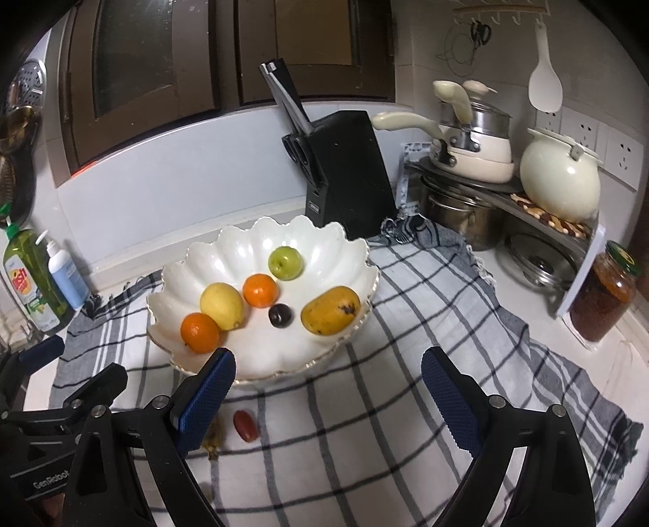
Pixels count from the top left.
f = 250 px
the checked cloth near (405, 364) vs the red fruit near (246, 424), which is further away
checked cloth
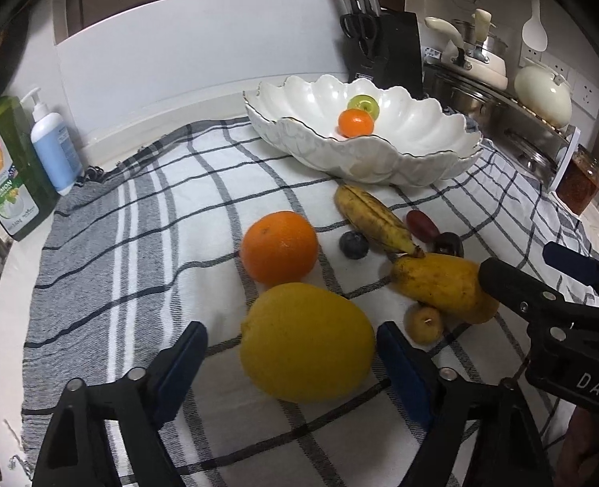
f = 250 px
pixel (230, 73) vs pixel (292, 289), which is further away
pixel (230, 73)
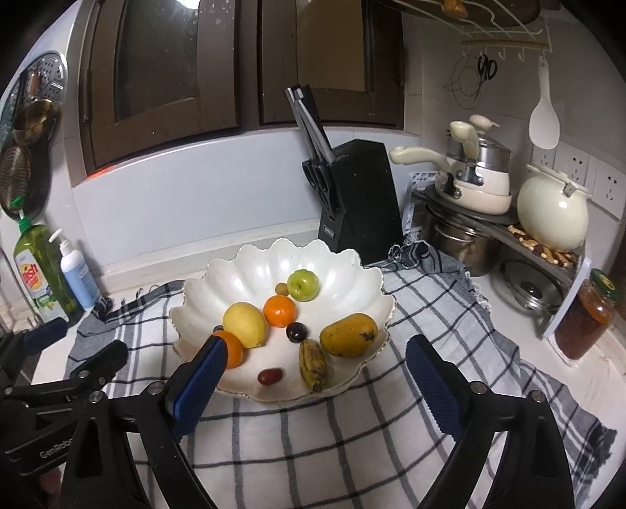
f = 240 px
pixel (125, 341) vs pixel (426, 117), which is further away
pixel (426, 117)
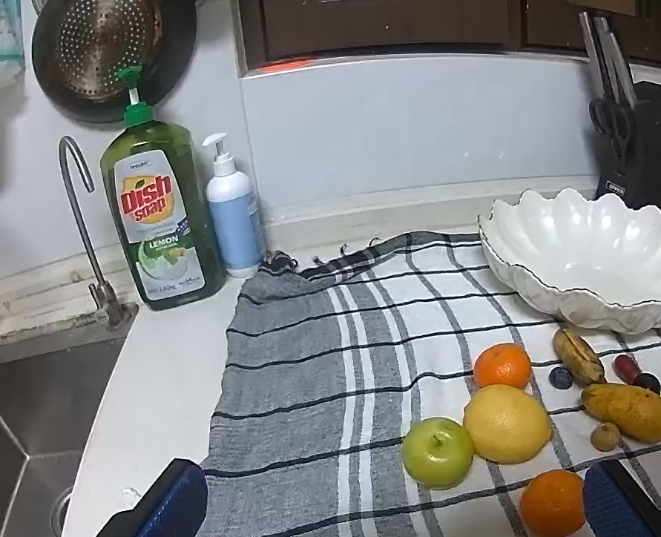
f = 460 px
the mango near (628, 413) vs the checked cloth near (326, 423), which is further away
checked cloth
